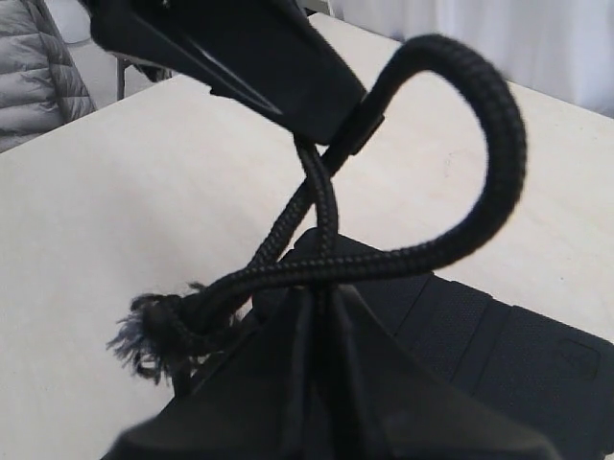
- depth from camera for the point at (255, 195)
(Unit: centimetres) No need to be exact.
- 47 centimetres
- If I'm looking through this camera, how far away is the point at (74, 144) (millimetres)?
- 588 millimetres
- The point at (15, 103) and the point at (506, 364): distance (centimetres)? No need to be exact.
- 109 centimetres
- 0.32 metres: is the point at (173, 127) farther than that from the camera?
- Yep
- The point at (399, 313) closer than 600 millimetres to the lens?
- Yep
